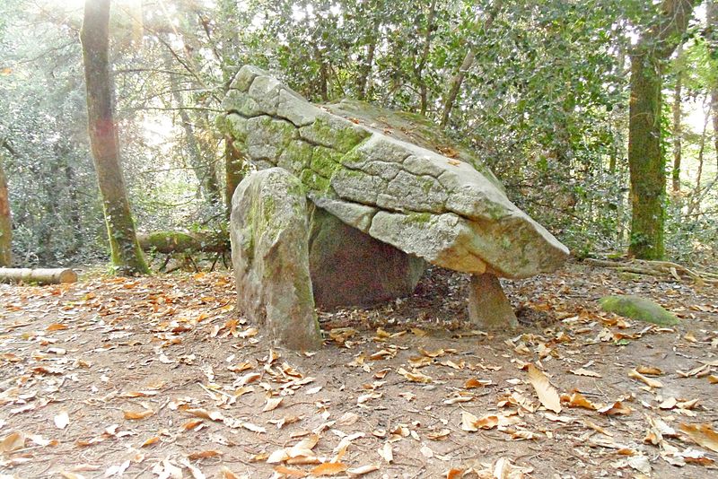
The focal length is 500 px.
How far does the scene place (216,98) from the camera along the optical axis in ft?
29.1

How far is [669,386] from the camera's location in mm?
3400

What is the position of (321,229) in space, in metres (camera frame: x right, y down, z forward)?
(-0.40, -0.11, 5.39)

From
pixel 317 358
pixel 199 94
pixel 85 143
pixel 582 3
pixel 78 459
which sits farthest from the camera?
pixel 85 143

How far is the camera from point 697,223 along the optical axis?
8.28 meters

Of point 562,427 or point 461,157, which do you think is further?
point 461,157

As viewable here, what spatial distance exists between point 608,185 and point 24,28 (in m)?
11.6

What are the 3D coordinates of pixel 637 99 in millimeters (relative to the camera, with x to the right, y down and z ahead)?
(3996, -2014, 7199)

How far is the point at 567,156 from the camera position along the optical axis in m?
6.83

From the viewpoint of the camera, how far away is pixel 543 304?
5.34 m

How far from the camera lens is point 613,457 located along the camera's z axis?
8.59 feet

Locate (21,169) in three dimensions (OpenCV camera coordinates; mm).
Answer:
(-7306, -1527, 10883)

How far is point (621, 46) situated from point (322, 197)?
3.79 m

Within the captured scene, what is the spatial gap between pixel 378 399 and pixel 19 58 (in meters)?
11.1

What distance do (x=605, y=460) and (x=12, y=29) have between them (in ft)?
41.8

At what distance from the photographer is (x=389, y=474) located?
252 cm

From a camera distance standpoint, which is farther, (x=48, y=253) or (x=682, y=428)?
(x=48, y=253)

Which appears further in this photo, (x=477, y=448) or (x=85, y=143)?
(x=85, y=143)

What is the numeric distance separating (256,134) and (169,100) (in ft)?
27.4

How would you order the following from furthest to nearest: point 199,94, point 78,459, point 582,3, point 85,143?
point 85,143, point 199,94, point 582,3, point 78,459

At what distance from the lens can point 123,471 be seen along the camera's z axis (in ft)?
8.19

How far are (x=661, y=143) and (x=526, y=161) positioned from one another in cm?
209

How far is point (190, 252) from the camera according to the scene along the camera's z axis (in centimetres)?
963
